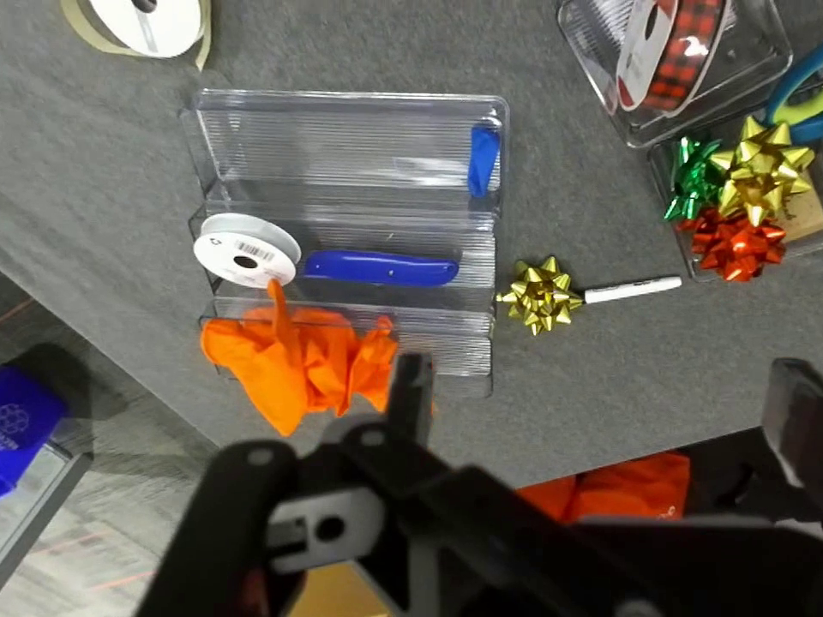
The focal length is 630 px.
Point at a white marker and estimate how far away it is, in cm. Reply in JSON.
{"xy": [631, 290], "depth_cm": 58.0}
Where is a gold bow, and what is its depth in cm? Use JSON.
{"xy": [541, 296], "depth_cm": 57.5}
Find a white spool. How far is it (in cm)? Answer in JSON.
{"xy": [235, 258], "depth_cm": 51.8}
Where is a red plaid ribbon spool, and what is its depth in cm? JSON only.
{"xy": [694, 50], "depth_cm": 33.2}
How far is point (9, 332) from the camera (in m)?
1.83
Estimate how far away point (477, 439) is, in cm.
76.6
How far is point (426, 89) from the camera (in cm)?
48.4
